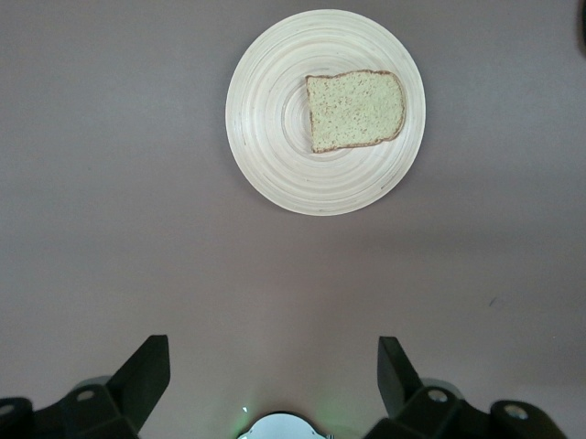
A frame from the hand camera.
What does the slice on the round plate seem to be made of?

It seems to be made of bread, with a thin brown crust around a pale, speckled middle.

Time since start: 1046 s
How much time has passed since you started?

1046 seconds

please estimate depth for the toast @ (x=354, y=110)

20.9 inches.

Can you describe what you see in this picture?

A slice of bread sits on a round, pale plate with a ringed pattern on a plain greyish surface, with two dark gripper fingers reaching in from the bottom corners.

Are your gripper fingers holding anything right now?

No, they're empty.

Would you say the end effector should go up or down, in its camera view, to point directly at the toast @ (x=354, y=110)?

Up.

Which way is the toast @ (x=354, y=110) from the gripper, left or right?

Right.

